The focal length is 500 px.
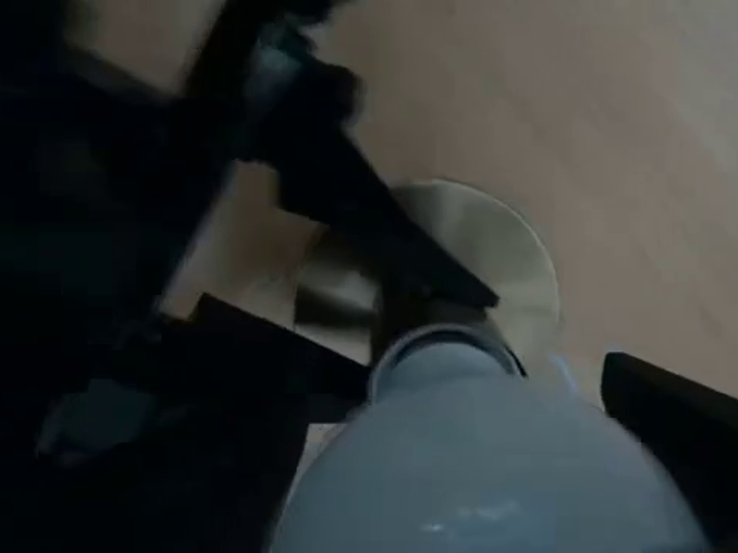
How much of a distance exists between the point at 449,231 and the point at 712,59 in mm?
111

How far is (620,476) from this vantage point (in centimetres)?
6.3

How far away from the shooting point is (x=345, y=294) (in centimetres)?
19.1

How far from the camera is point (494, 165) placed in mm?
180

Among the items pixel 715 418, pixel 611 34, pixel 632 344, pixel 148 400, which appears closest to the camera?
pixel 715 418

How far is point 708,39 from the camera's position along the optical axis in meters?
0.165

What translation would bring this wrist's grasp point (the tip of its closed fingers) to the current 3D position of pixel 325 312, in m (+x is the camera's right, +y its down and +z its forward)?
(-0.036, -0.005, 0.086)

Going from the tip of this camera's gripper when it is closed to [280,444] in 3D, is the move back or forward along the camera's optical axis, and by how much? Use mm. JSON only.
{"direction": "back", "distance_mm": 22}

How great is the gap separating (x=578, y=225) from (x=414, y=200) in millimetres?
63

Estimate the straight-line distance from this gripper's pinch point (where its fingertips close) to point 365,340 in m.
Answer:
0.089

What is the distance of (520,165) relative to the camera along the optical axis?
0.589 feet

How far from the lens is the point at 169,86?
18.1 centimetres

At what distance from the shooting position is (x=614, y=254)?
18.5cm

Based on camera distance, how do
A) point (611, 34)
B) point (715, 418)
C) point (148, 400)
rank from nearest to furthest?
1. point (715, 418)
2. point (148, 400)
3. point (611, 34)

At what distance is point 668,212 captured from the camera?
180 mm

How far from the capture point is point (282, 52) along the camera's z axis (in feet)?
0.349

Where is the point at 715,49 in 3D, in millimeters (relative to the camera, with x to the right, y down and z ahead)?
(122, -80, 166)

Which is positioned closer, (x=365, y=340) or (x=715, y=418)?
(x=715, y=418)

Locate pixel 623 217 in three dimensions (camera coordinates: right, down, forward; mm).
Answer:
(96, -22, 181)

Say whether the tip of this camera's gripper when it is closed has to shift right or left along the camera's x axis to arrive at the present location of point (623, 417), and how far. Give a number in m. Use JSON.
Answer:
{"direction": "right", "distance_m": 0.030}

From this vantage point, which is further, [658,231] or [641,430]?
[658,231]

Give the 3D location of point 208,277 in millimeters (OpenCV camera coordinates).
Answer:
(-60, 0, 196)

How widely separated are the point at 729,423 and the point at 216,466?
0.070 meters

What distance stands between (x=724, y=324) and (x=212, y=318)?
191mm

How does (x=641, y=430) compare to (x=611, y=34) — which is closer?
(x=641, y=430)

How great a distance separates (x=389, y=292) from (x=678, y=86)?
4.98 inches
